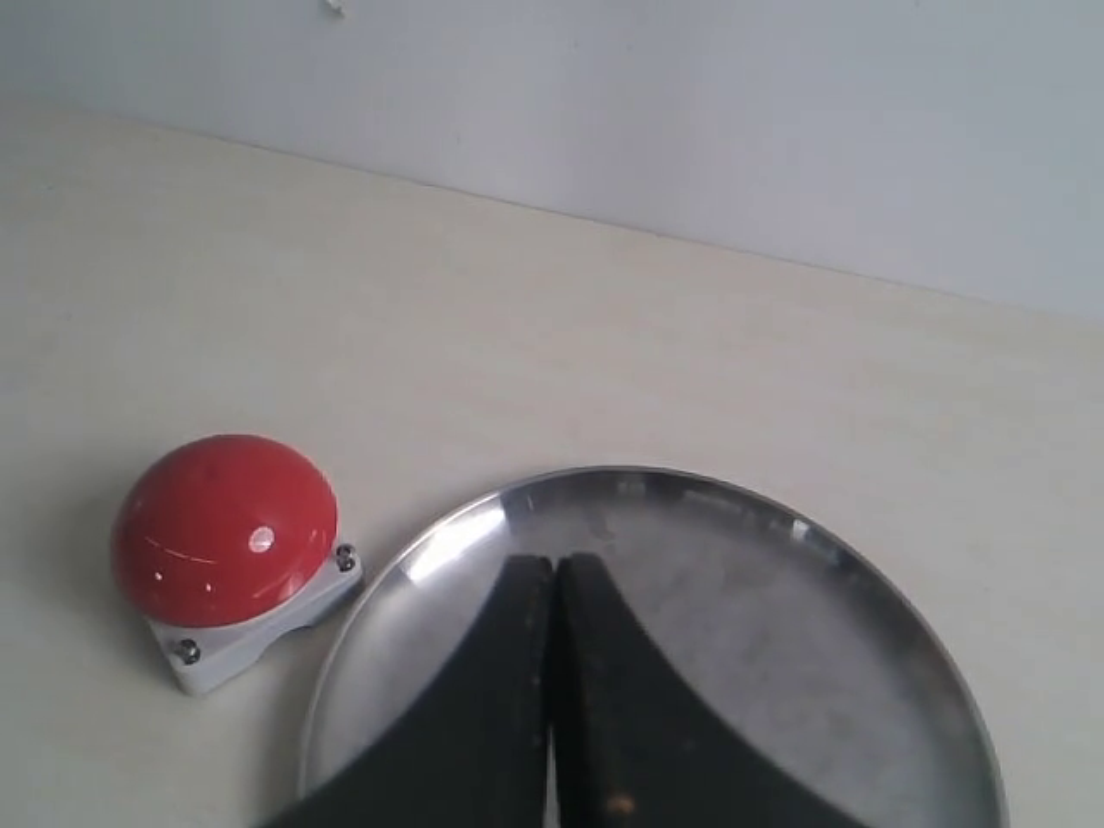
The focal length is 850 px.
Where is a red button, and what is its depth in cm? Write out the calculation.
Location: (223, 526)
Opposite edges: (172, 452), (286, 634)
Apparent span = √((286 − 172)² + (634 − 452)²) = 215 px
Actual span ≈ 9.4 cm
Depth = focal length × actual span / apparent span = 850 × 9.4 / 215 = 37.2 cm
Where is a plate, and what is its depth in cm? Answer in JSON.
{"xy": [777, 690], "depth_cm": 36.6}
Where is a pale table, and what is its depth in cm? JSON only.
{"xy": [518, 330], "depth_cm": 56.0}
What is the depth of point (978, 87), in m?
0.487
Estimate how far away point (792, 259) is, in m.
0.616
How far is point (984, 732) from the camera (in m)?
0.338
